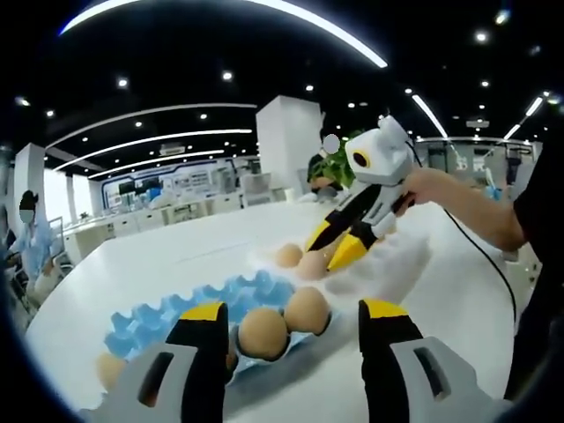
**Pixel x=214, y=144 vs pixel x=262, y=197, which is nearer the lens?
A) pixel x=214, y=144
B) pixel x=262, y=197**
B

**which one closer to camera, pixel x=284, y=129 or pixel x=328, y=277?
A) pixel x=284, y=129
B) pixel x=328, y=277**
B

**Pixel x=237, y=169 nearer to the lens than pixel x=255, y=175?
A) No
B) Yes**
A

**dist pixel x=220, y=186 to pixel x=214, y=144?
A) 470 centimetres
B) 275 centimetres**
B

**how far away is pixel x=220, y=186 from the camera in this shot
A) 336 centimetres
B) 1093 centimetres
C) 606 centimetres**
A

**Not the pixel distance, the real one: how far is pixel x=262, y=197 from pixel x=255, y=175?
A) 23 centimetres
B) 13 centimetres
C) 39 centimetres**
C

